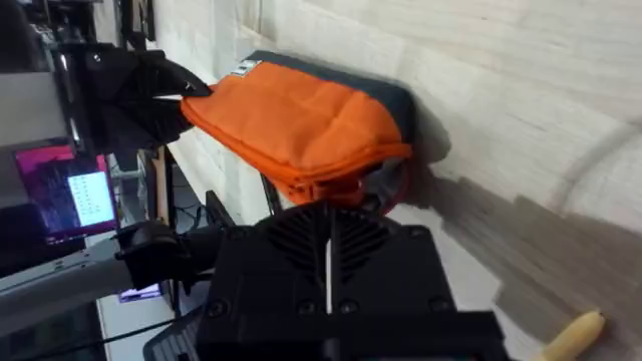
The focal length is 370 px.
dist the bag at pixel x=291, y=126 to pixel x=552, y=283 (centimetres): 15.9
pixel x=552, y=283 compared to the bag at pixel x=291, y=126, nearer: pixel x=552, y=283
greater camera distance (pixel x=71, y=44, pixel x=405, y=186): pixel x=71, y=44
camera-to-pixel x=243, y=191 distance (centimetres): 50.4
